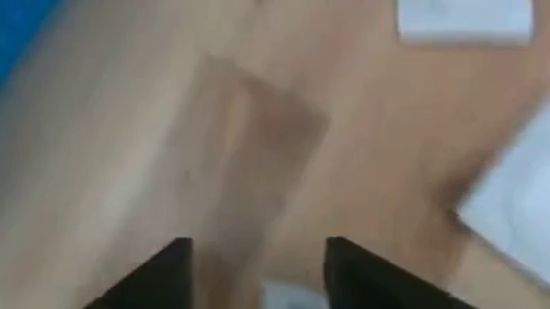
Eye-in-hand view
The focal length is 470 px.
point x=65, y=218 depth (from camera) (cm): 11.9
point x=530, y=74 camera depth (cm): 13.4
distance point x=448, y=285 to point x=152, y=270 (cm): 7.6
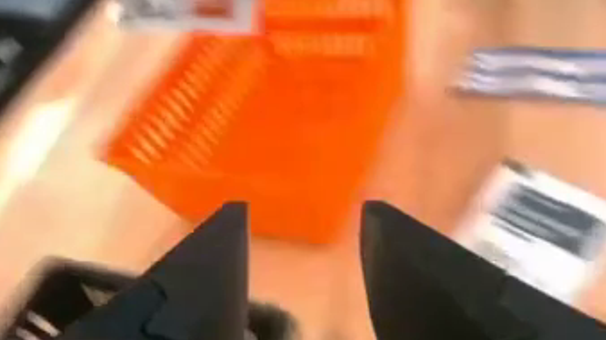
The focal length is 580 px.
point x=565, y=192 depth (from camera) (cm): 25.5
point x=119, y=204 camera depth (cm): 33.2
distance point x=99, y=238 to point x=565, y=192 (cm): 23.4
